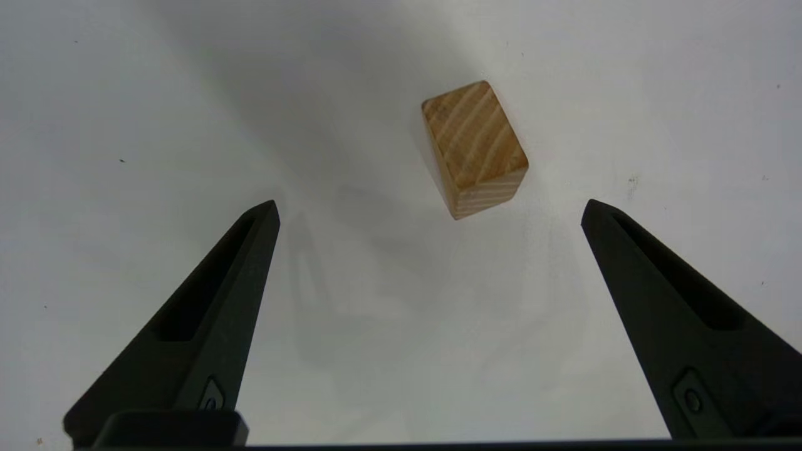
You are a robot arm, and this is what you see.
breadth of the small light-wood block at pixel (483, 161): 27mm
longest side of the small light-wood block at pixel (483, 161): 45mm
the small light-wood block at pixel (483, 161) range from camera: 132mm
